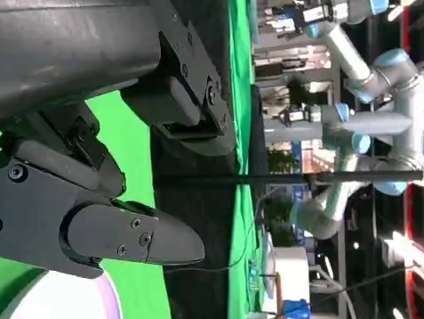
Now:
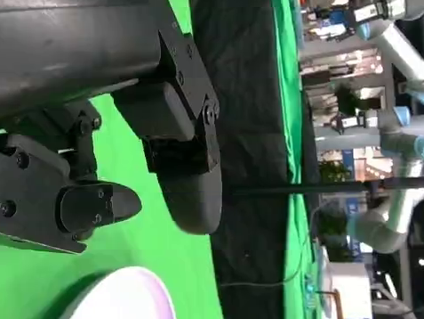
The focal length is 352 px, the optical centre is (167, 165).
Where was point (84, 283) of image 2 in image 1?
[30, 276]
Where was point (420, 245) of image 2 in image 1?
[355, 230]
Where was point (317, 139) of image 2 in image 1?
[267, 131]
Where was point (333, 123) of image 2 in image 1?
[282, 116]
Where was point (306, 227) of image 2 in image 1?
[251, 215]
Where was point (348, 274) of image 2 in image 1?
[290, 258]
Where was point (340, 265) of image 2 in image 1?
[282, 250]
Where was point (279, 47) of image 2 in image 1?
[232, 43]
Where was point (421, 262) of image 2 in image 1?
[355, 245]
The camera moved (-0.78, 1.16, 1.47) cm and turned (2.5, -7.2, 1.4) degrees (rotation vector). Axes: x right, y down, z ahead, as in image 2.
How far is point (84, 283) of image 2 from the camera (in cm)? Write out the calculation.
Same point in image 1: (30, 276)
Lens distortion: small
Corrected for the turn = (30, 276) rotated by (-2.5, 7.2, -1.4) degrees = (80, 291)
Disparity in y = 291 - 283 = 8 px, too small to triangulate
Estimated depth: about 26.0 cm
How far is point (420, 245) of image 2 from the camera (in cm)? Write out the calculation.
Same point in image 1: (355, 230)
Lens distortion: too large to triangulate
Estimated depth: about 507.7 cm
